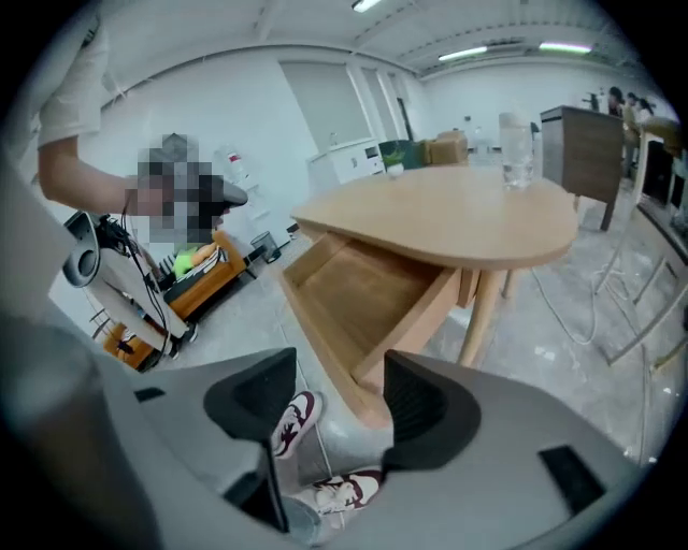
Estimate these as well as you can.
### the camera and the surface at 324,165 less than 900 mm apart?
No.

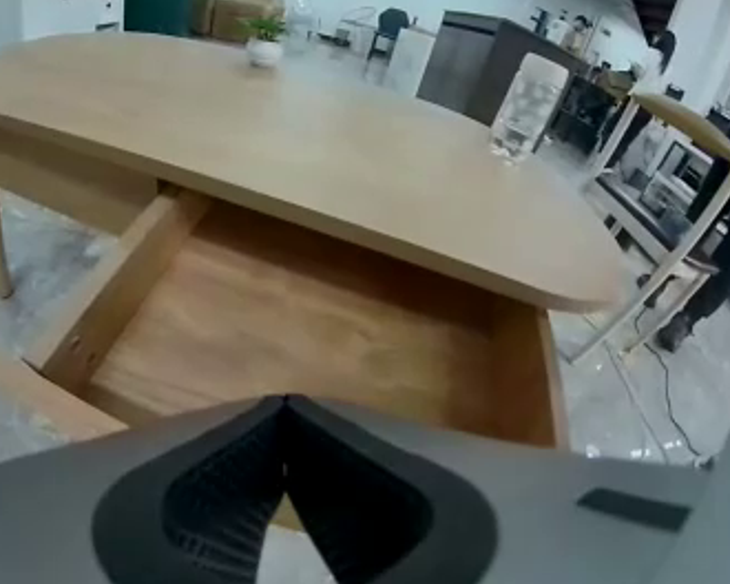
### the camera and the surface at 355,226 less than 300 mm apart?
Yes.

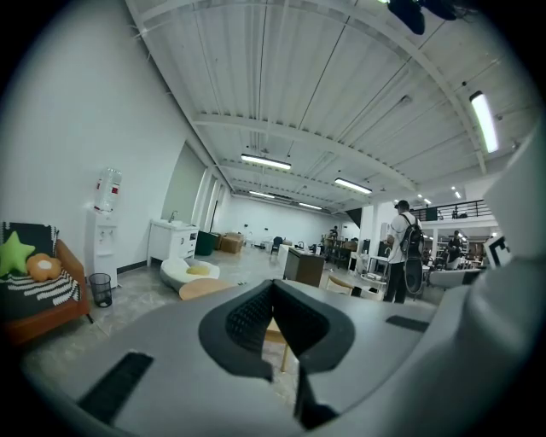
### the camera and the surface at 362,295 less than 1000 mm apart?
No.

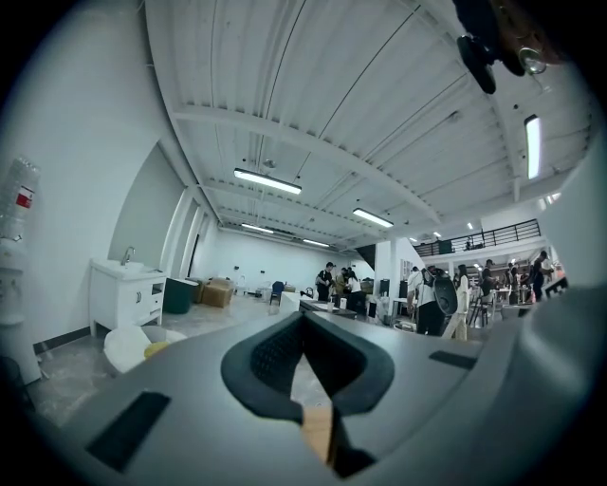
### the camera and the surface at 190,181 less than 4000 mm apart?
Yes.

